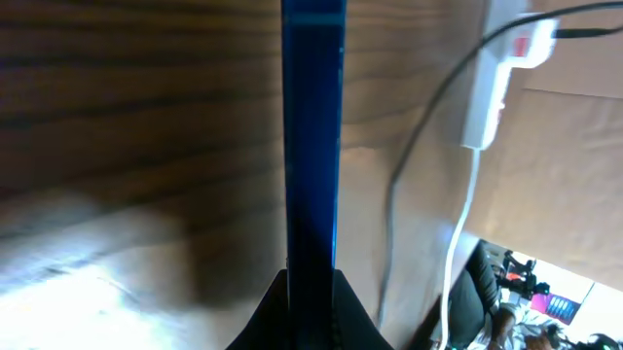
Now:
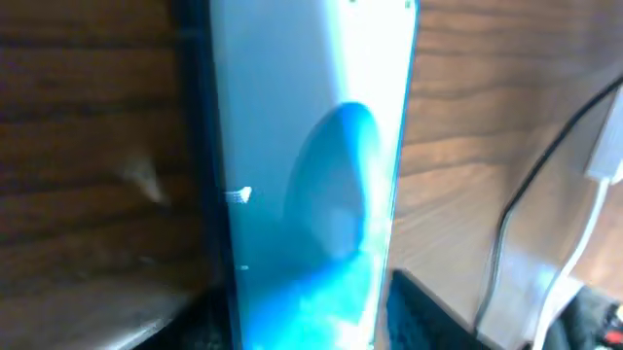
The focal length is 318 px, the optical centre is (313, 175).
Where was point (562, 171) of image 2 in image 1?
[440, 146]
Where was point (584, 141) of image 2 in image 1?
[454, 118]
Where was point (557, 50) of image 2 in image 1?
[412, 43]
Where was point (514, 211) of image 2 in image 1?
[399, 184]
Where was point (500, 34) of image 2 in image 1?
[355, 33]
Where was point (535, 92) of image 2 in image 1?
[400, 81]
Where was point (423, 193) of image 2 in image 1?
hidden
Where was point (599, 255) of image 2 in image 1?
[488, 212]
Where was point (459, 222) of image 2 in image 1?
[350, 201]
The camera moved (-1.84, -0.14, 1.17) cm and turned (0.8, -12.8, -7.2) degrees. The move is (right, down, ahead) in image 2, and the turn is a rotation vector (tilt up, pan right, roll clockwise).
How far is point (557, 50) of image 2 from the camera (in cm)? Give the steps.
Match in image 1: (412, 43)
Lens distortion: small
Corrected for the turn = (412, 43) rotated by (-0.8, 12.8, 7.2) degrees = (514, 54)
Shift in x = 514 - 557 = -43 px
Pixels from centre = 514 - 313 = 201 px
Depth = (focal length * move right - pixels from centre * move ahead) / shift = (318 * (-1.84) - 201 * 1.17) / (-43) = (-585.12 - 235.17) / (-43) = -820.29 / (-43) = 19.1 cm
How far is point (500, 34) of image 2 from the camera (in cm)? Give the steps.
Match in image 1: (355, 33)
Lens distortion: small
Corrected for the turn = (355, 33) rotated by (-0.8, 12.8, 7.2) degrees = (449, 41)
Shift in x = 449 - 500 = -51 px
Pixels from centre = 449 - 313 = 136 px
Depth = (focal length * move right - pixels from centre * move ahead) / shift = (318 * (-1.84) - 136 * 1.17) / (-51) = (-585.12 - 159.12) / (-51) = -744.24 / (-51) = 14.6 cm
